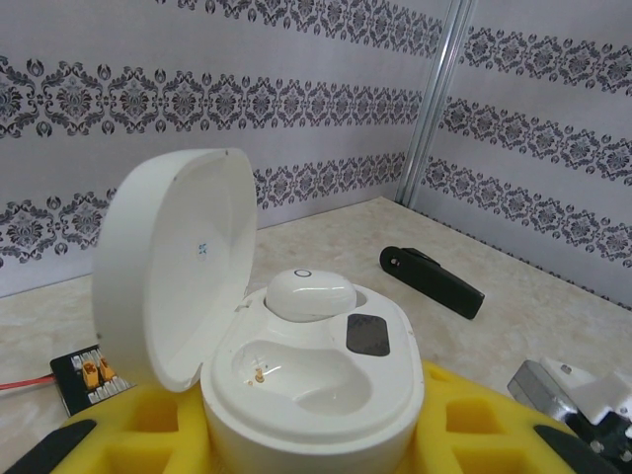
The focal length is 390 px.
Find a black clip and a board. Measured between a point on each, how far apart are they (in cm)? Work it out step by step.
Black clip: at (432, 279), depth ~ 54.8 cm
Board: at (90, 373), depth ~ 31.5 cm
Difference across the image ~ 35.6 cm
Depth difference = 54.8 - 31.5 = 23.3 cm
Distance = sqrt(difference across the image**2 + depth difference**2) = sqrt(35.6**2 + 23.3**2) = 42.5 cm
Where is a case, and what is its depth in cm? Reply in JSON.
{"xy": [316, 396], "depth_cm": 6.4}
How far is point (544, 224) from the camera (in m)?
0.76
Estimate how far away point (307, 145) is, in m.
0.65
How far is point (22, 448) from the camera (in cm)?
27.9
